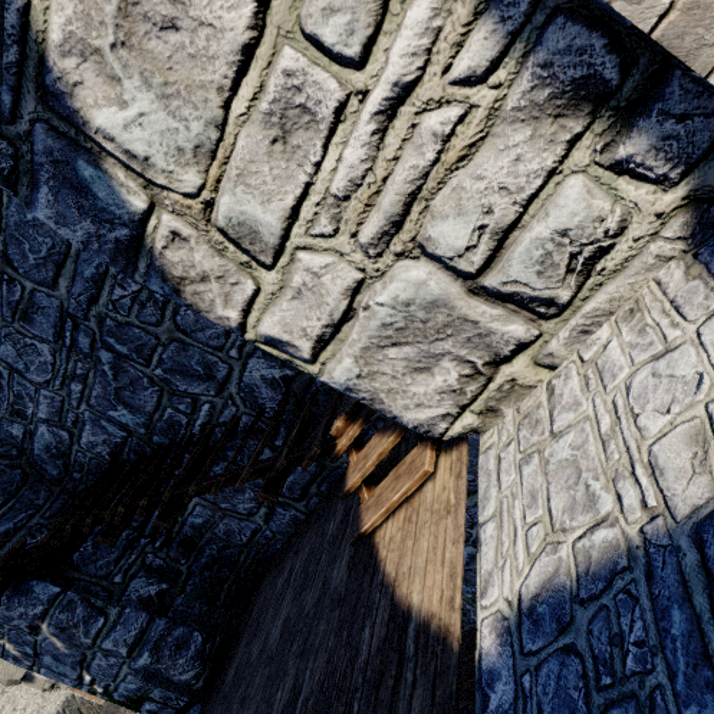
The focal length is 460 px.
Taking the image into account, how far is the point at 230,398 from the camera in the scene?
5.48 meters

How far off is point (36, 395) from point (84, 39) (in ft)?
18.1

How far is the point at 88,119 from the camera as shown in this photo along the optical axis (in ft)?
7.06

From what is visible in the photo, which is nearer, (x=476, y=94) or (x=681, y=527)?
(x=681, y=527)

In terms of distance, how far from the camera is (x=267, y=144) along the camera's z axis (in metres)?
2.01

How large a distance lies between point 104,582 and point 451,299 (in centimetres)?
689

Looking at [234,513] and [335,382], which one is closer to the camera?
[335,382]

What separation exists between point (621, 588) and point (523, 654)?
49cm

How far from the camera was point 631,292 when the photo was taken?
2.02m

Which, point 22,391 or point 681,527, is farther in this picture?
point 22,391

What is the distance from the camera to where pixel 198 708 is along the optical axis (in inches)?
264

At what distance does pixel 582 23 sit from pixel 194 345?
14.9 ft

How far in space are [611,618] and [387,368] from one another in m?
1.54

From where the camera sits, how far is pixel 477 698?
5.89 feet

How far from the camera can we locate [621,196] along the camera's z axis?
1.78 m

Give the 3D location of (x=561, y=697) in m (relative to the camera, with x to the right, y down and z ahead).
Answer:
(0.64, 1.05, 1.45)

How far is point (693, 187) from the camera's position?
1691mm

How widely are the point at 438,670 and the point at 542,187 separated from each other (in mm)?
2131

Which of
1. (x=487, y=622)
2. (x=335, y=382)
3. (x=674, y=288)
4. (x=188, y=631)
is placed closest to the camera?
(x=674, y=288)

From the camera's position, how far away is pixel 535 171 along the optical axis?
71.0 inches

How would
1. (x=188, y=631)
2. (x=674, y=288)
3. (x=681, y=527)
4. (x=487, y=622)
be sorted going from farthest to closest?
1. (x=188, y=631)
2. (x=487, y=622)
3. (x=674, y=288)
4. (x=681, y=527)

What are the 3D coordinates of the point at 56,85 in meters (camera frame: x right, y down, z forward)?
(-1.32, -1.22, 2.09)

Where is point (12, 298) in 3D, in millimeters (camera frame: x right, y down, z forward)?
(-3698, -670, 5308)
